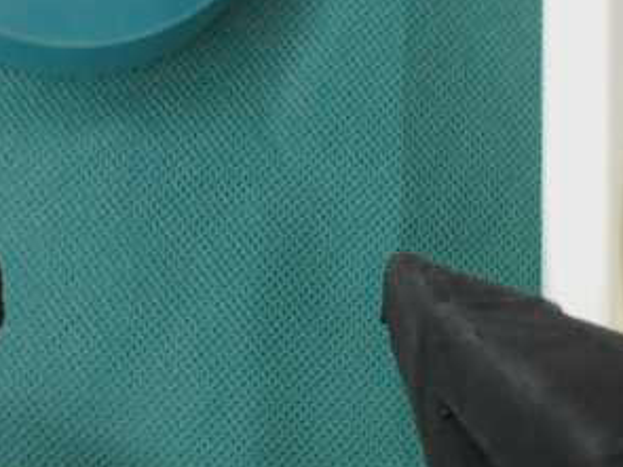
how far is it the point at x=539, y=125 to the point at x=273, y=341
A) 293 millimetres B) 107 millimetres C) 177 millimetres D) 64 millimetres
D
Please verify whether the lens is less than 100 millimetres from the point at x=353, y=351.
A) No B) Yes
A
Depth to the point at x=26, y=81, please.
A) 111 millimetres B) 239 millimetres
B
quick q: the point at x=539, y=125 under 540 millimetres from the cam?
A) Yes B) No
A
need distance the point at x=26, y=81 to the point at x=370, y=180
A) 38 millimetres B) 64 millimetres
B
How far away does the point at x=273, y=341 sit from the point where this was shot?
A) 239 millimetres B) 362 millimetres
A
Work out how far the point at x=39, y=254 is from the camera's viewpoint.
A) 110 millimetres B) 234 millimetres
B
